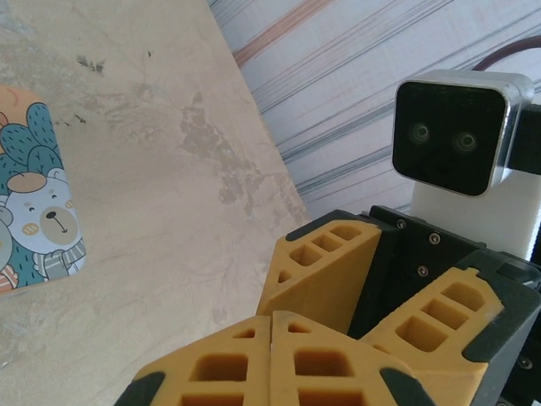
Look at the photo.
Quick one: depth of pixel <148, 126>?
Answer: 0.411 metres
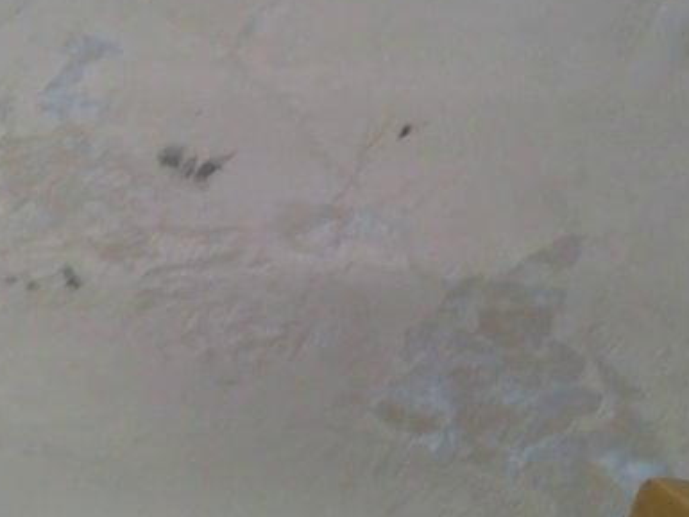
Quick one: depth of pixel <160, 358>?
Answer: 0.263 metres
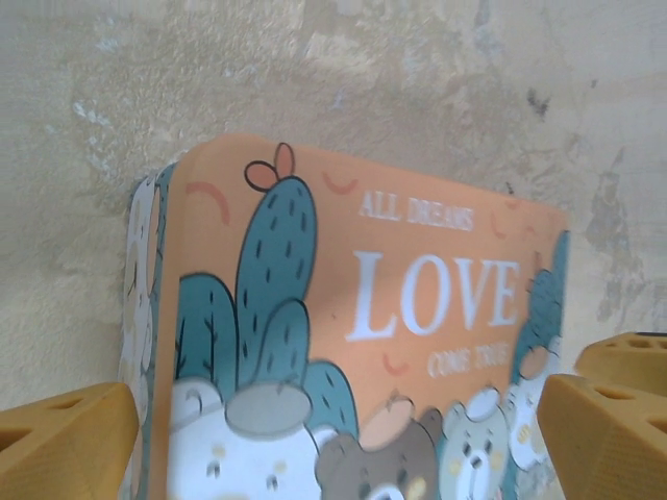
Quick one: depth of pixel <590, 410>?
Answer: 0.076 metres
